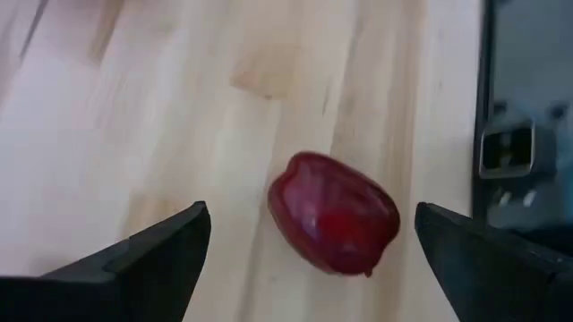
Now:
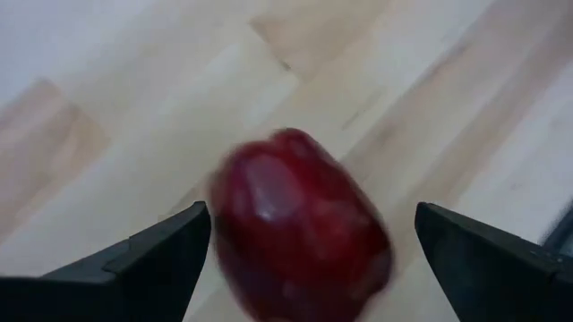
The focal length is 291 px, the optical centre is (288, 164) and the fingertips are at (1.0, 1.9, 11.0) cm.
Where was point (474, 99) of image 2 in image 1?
[386, 51]
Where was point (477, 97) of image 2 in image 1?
[387, 48]
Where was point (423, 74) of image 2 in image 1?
[348, 51]
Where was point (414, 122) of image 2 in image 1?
[361, 85]
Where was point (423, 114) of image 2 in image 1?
[363, 77]
